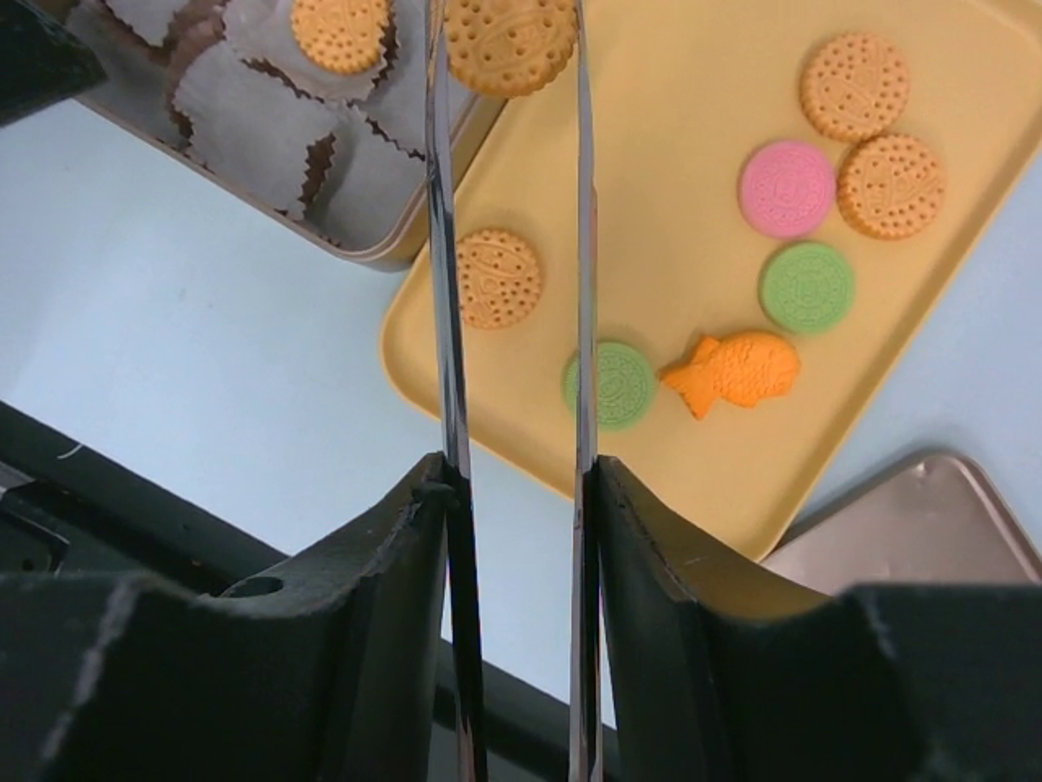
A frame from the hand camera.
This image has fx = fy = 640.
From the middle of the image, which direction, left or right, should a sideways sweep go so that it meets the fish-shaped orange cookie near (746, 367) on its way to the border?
right

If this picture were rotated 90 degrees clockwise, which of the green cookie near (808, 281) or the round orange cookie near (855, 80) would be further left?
the green cookie

